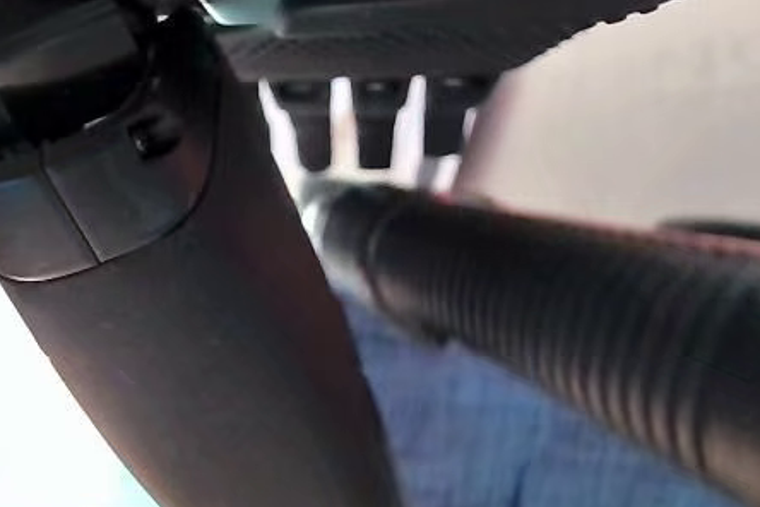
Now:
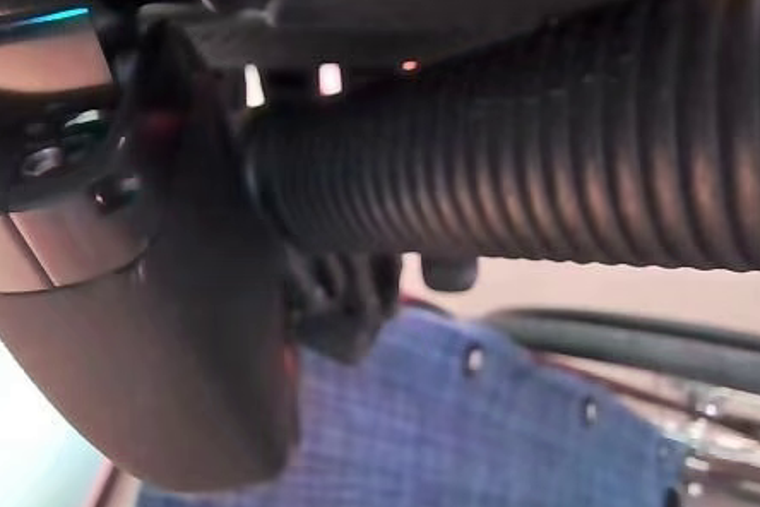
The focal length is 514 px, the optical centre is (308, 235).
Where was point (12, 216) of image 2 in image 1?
moved
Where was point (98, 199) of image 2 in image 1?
moved
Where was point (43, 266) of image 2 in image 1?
moved
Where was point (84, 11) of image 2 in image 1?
moved
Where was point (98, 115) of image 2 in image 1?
moved
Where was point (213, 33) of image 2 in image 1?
on the gripper
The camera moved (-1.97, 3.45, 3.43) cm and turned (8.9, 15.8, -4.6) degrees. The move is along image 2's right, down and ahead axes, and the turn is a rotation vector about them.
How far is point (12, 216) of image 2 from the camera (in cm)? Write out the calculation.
Match in image 1: it moved, so can't triangulate
Depth by eye ≈ 5.9 cm
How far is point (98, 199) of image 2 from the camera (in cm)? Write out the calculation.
Match in image 1: it moved, so can't triangulate
Depth by eye ≈ 5.9 cm
